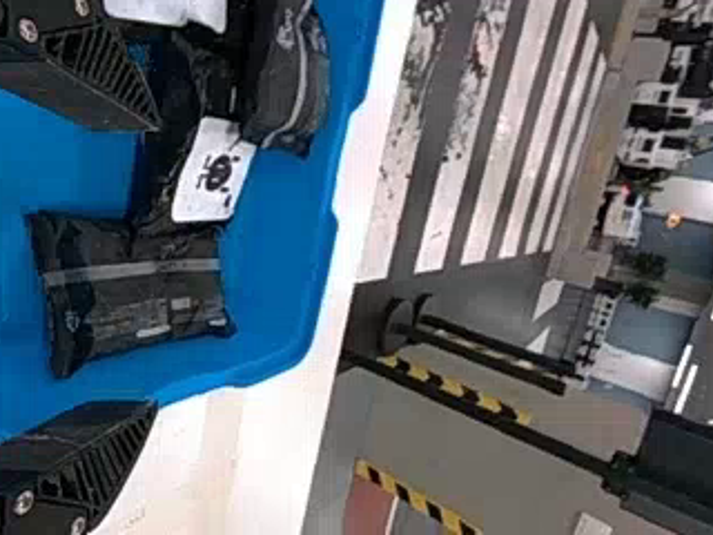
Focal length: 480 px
what is distance of the point at (297, 174) to the camera
Options: 0.74 metres | 0.17 metres | 1.54 metres | 0.36 metres
0.36 metres

depth from camera for the point at (67, 319)
Options: 0.25 metres | 0.16 metres
0.25 metres

Check whether the distance from the camera to the point at (538, 344) exceeds 5 metres.
Options: Yes | No
Yes

